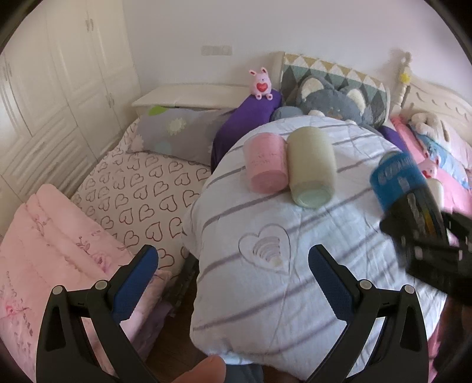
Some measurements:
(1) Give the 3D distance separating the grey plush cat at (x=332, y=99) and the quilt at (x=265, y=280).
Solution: About 906 mm
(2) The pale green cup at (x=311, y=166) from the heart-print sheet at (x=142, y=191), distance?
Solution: About 841 mm
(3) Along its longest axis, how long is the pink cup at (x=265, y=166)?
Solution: About 87 mm
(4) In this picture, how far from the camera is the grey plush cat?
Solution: About 716 mm
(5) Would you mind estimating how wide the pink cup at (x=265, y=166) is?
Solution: About 56 mm
